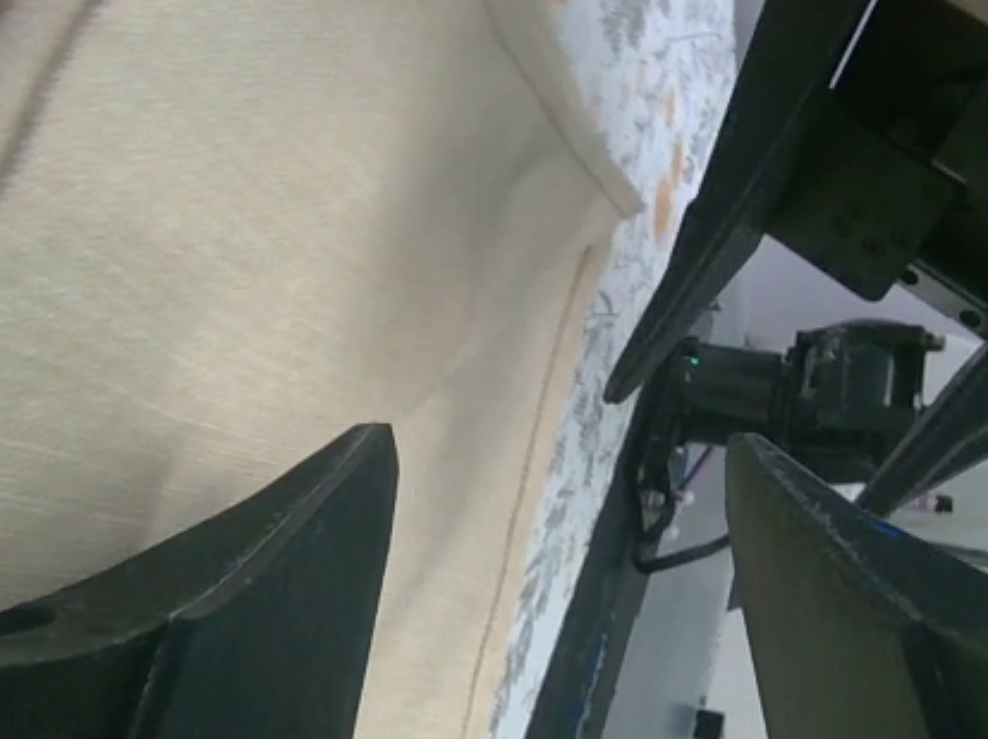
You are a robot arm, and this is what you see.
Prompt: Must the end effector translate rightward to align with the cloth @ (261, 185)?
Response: no

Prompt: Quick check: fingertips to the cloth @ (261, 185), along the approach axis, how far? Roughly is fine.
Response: Roughly 0.05 meters ahead of the tips.

